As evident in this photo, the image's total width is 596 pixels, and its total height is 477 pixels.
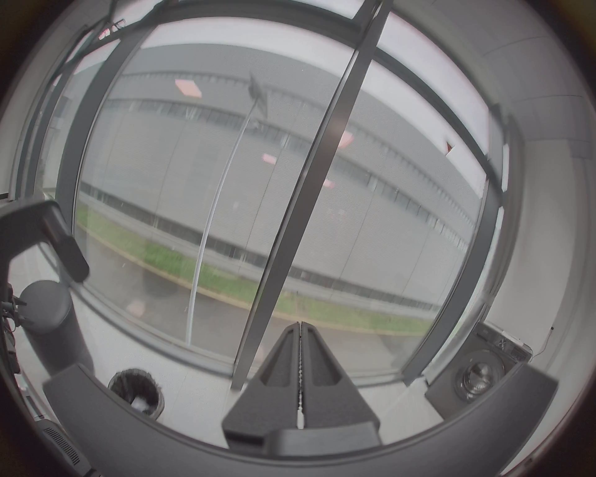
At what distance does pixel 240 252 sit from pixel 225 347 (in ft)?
1.988

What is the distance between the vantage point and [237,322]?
781mm

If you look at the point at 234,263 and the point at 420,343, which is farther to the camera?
the point at 420,343

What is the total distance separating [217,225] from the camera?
686mm

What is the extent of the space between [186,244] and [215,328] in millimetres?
486

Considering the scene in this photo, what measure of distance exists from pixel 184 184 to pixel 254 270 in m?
0.518

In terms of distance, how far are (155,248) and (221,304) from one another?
0.450m

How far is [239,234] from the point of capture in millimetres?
707

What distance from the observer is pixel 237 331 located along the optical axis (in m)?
0.790

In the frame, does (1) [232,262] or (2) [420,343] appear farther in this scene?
(2) [420,343]

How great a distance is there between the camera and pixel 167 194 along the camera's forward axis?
24.55 inches

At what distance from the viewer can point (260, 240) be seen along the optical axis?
0.723 meters

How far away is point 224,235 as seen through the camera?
69.9cm

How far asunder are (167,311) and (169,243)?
416mm

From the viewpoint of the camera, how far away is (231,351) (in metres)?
0.807

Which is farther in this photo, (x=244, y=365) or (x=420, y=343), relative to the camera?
(x=420, y=343)

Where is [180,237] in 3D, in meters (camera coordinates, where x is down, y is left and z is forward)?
(-0.007, 0.562, 0.671)

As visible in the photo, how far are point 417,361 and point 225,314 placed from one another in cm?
167.1

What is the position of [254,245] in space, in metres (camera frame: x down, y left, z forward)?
(0.028, 0.197, 0.725)

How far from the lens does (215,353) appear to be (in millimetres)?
797

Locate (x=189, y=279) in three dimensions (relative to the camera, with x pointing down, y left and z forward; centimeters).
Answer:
(20.3, 54.8, 70.9)
